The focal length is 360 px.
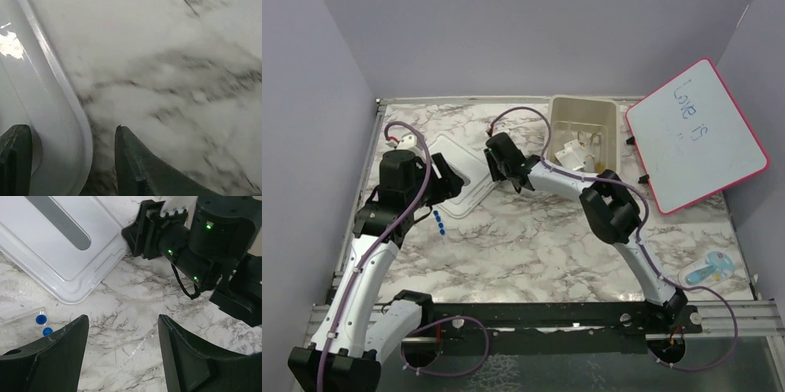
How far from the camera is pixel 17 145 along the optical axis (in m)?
0.115

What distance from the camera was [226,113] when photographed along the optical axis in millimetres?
165

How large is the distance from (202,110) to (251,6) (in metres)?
0.051

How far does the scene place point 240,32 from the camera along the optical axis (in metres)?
0.165

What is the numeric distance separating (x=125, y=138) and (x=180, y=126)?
4.4cm

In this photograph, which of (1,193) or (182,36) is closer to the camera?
(1,193)

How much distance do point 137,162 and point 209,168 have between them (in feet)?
0.235

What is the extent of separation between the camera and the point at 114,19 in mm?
160

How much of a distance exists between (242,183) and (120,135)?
68 mm

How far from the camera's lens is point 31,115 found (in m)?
0.155

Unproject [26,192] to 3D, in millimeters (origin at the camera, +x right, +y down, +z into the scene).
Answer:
(-39, 35, 129)

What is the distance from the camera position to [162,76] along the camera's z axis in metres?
0.162

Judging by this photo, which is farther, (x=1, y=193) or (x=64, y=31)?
(x=64, y=31)

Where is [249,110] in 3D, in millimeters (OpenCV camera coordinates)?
(51, 5, 166)

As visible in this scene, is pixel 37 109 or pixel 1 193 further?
pixel 37 109

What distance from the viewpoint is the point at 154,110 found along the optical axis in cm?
16.2

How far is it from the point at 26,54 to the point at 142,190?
0.095 m

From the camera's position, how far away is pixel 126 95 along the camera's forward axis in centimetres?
16.1

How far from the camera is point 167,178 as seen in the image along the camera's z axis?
91 millimetres

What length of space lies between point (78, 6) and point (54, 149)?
64 mm

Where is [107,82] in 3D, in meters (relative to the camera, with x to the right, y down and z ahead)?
(-0.011, -0.007, 0.160)
